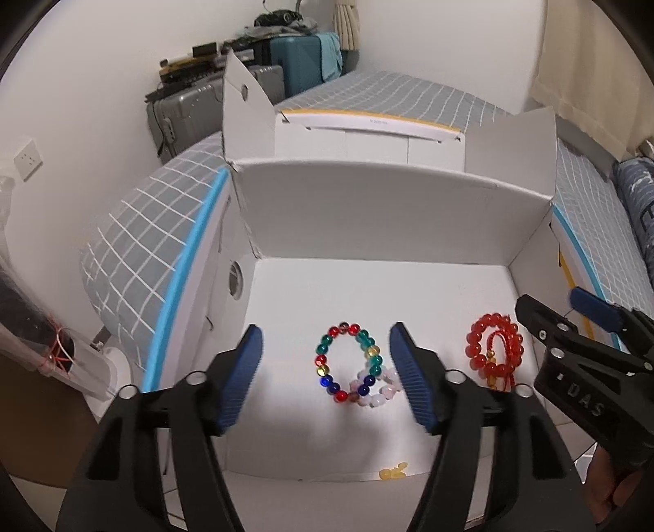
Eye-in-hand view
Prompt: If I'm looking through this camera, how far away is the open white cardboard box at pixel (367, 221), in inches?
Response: 9.0 inches

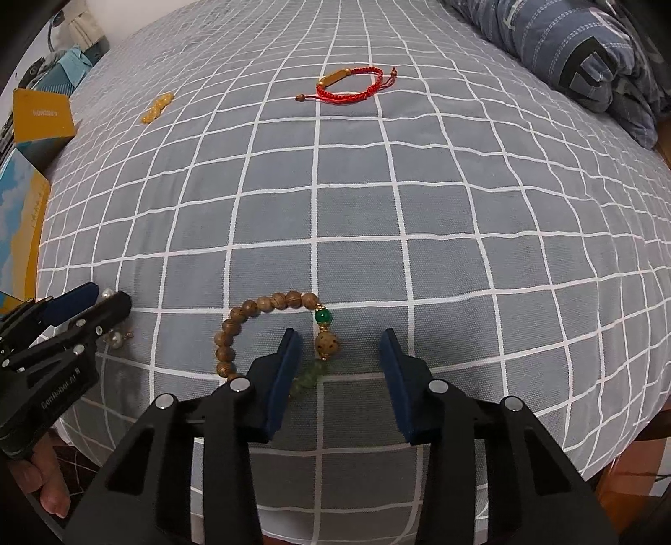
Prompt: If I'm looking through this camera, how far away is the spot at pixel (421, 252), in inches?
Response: 5.4 inches

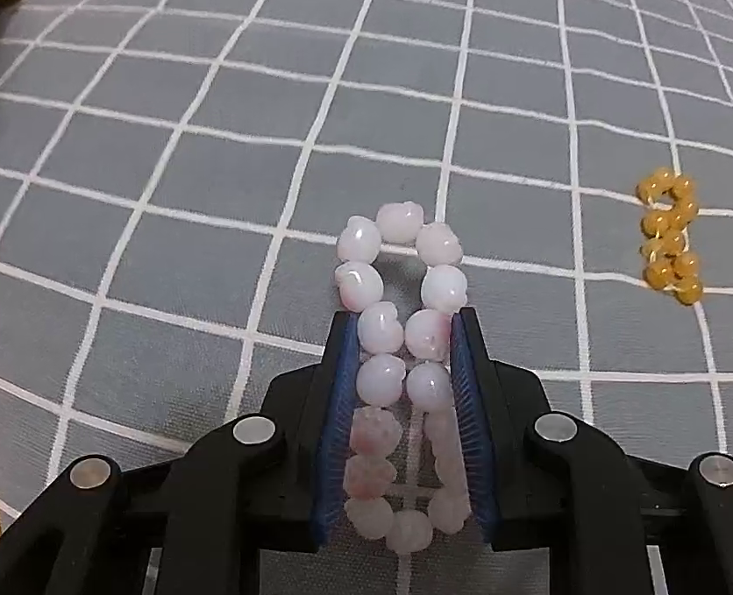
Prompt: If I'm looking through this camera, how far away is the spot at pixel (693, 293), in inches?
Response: 6.6 inches

